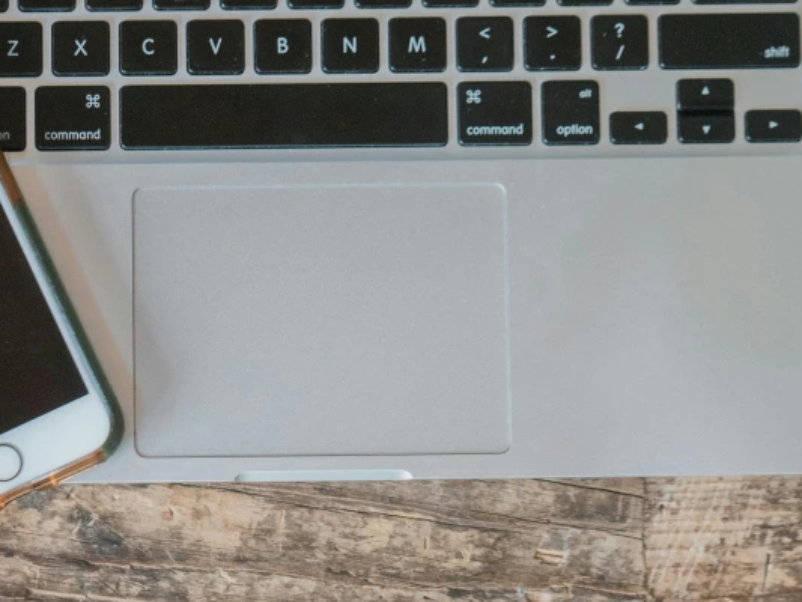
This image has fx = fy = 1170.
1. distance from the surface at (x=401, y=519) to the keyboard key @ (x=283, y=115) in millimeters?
131 millimeters.
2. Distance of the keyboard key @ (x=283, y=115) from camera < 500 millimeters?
Yes.
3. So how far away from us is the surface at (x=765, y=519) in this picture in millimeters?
365 millimeters.
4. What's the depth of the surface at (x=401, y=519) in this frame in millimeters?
368 millimeters.
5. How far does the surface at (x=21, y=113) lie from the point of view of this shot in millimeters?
331 millimeters.
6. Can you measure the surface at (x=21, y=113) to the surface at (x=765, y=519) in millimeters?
256 millimeters.
